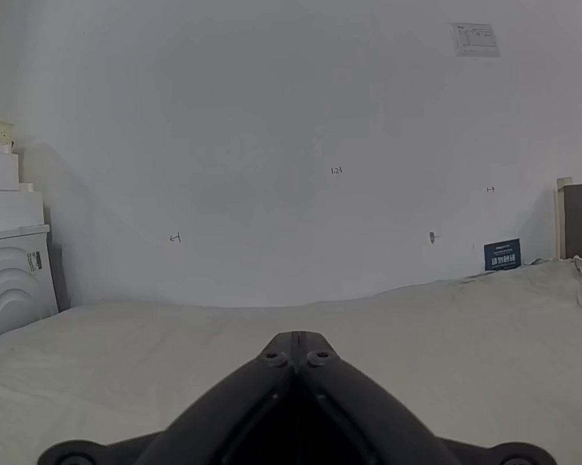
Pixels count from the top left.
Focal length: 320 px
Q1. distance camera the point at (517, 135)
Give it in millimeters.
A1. 1075 mm

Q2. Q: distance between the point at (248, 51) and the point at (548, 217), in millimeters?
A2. 1437 mm

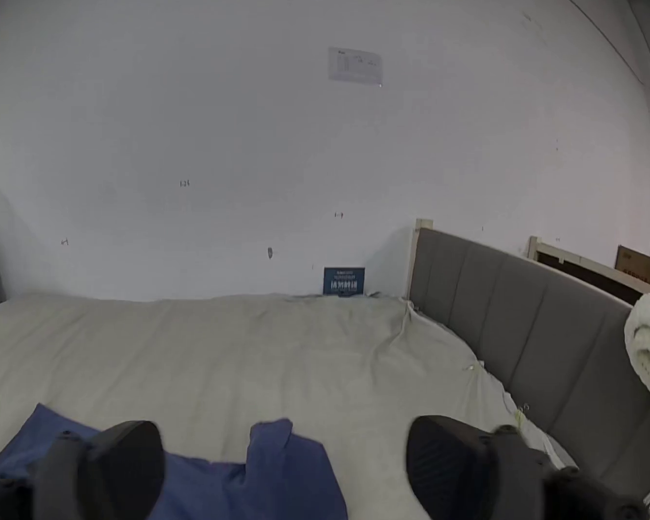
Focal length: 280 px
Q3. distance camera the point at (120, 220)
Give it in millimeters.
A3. 933 mm

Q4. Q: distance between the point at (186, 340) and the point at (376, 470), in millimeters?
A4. 596 mm

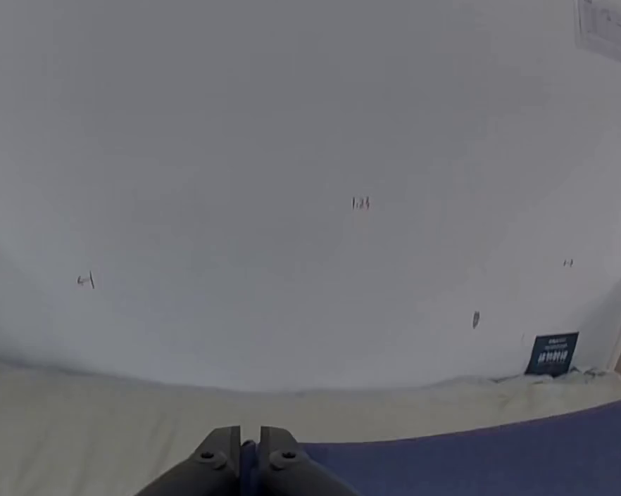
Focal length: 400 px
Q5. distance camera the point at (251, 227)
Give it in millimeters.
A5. 860 mm

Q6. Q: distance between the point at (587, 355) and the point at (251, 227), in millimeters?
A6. 1113 mm

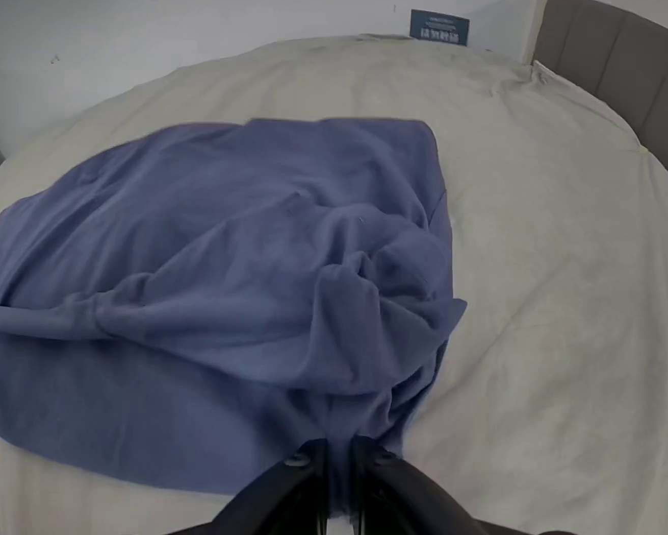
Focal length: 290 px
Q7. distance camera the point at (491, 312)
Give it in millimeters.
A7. 146 mm

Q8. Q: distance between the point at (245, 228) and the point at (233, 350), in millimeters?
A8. 70 mm

